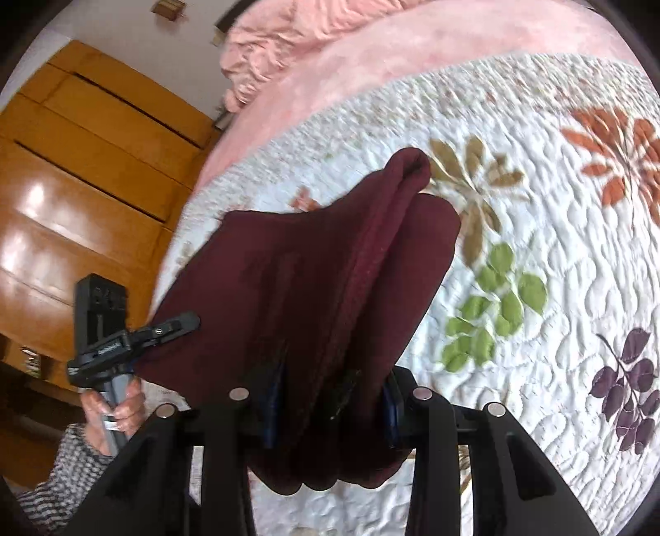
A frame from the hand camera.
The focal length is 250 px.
Estimate how far from the lens the point at (501, 297) is. Use mm. Roughly is fine.
approx. 147 millimetres
Camera-to-point at (143, 288) range in mm? Roughly is fine.
approx. 1439 millimetres
How far is the point at (367, 330) away from the point at (236, 116) in mm? Roughly is fine.
approx. 1334 millimetres
Which is nearer to the camera, would you say: the point at (287, 151) or the point at (367, 330)?
the point at (367, 330)
For this image, determine the depth of the point at (236, 116). Use mm. Roughly is fine.
approx. 1009 millimetres
Tell me which of the point at (492, 397) and the point at (306, 176) is more distant from the lens.
the point at (306, 176)
